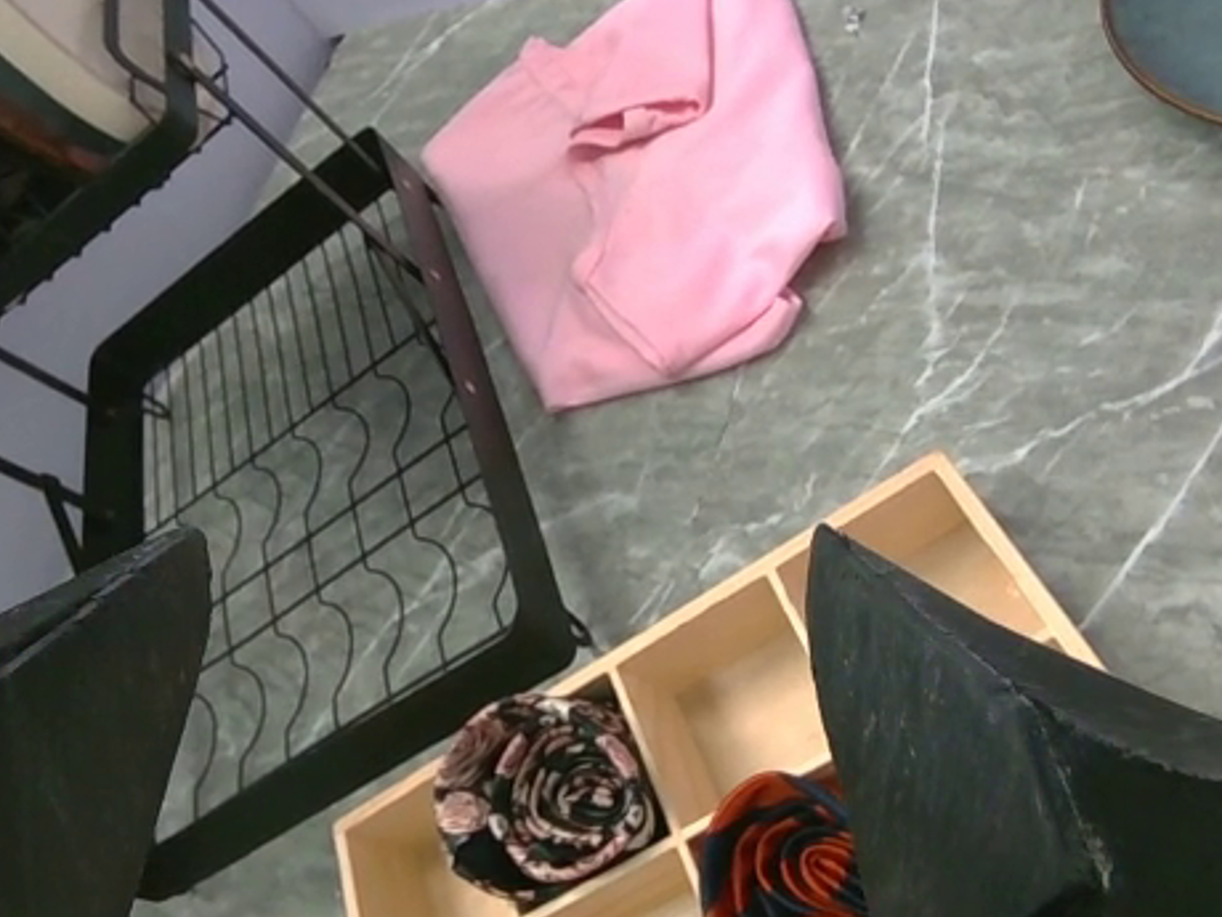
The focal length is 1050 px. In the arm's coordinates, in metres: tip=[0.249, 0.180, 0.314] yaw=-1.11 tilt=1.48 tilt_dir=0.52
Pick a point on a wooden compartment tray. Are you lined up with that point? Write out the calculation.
Wooden compartment tray: pixel (710, 687)
Going straight down, the gripper lands at: (1017, 885)
Error right in the image ≈ -0.105 m
Error up in the image ≈ 0.090 m
Image right, in the arm's axes = (cos(yaw), sin(yaw)) = (cos(-1.11), sin(-1.11)) = (0.445, -0.896)
Image up, in the arm's axes = (-sin(yaw), cos(yaw)) = (0.896, 0.445)
Move = error right × image right + error up × image up = -0.105 × (0.445, -0.896) + 0.090 × (0.896, 0.445) = (0.034, 0.134) m
New position = tip + move = (0.249, 0.180) + (0.034, 0.134) = (0.283, 0.314) m
Length of the move = √(0.034² + 0.134²) = 0.138 m
Lined up (within 0.02 m)? 0.138 ≥ 0.02, so no
